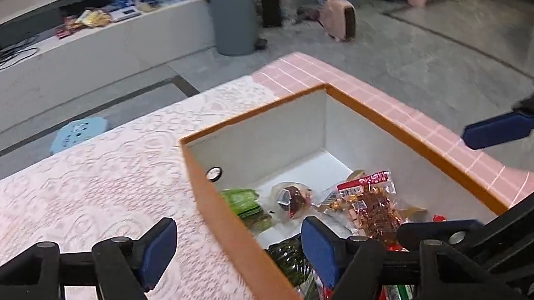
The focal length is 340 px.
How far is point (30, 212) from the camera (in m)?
0.457
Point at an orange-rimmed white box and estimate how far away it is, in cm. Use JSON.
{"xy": [366, 112], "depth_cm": 38.6}
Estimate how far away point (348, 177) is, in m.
0.420
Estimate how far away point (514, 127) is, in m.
0.154
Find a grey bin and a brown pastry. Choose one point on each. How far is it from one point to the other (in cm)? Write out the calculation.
Grey bin: pixel (232, 15), depth ≈ 164.3 cm
Brown pastry: pixel (292, 198), depth ≈ 38.8 cm
Offset across the image ≈ 72.5 cm
Depth offset = 164.3 − 38.8 = 125.5 cm
Distance = √(offset across the image² + depth offset²) = √(72.5² + 125.5²) = 144.9 cm
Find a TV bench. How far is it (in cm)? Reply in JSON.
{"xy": [54, 44], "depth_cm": 147.3}
